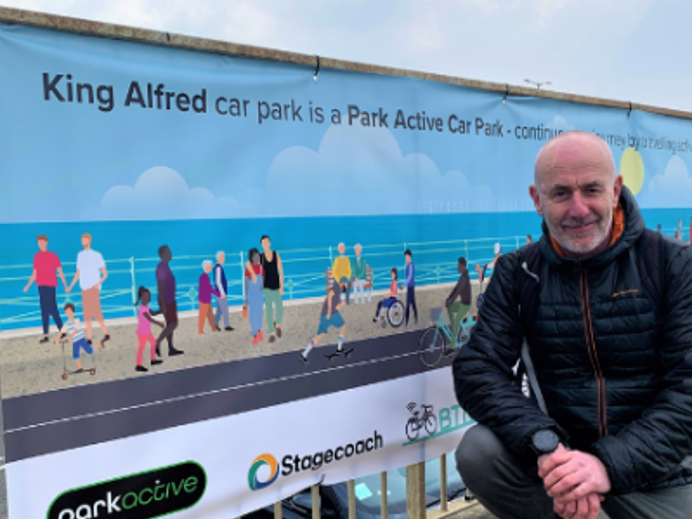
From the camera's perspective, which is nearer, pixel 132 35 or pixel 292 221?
pixel 132 35

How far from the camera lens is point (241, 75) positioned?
2834mm

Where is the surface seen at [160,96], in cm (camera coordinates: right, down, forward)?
(-62, -54, 260)

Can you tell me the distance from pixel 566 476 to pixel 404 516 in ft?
5.34

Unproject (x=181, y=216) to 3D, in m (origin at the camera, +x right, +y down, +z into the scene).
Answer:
(-0.56, -0.15, 2.64)

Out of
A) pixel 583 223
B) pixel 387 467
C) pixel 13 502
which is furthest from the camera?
pixel 387 467

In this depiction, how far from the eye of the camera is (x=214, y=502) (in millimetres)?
2779

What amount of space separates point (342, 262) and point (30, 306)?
4.30 ft

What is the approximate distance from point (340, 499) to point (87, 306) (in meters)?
2.08

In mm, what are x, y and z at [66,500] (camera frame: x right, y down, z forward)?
(-881, 760, 2392)

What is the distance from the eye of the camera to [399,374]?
136 inches

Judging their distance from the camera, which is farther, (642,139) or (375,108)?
(642,139)

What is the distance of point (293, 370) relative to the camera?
3018mm

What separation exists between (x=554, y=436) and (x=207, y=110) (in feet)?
5.51

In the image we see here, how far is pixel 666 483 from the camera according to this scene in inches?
113

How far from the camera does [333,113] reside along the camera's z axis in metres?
3.16

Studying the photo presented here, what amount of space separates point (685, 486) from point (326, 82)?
81.6 inches

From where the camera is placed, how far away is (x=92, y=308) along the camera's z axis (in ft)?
7.93

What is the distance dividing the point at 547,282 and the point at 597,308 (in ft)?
0.71

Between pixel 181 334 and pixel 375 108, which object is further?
pixel 375 108

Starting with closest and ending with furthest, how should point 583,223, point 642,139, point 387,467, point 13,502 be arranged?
point 13,502, point 583,223, point 387,467, point 642,139

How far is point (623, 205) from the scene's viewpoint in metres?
3.07

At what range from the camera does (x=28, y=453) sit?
2297 millimetres
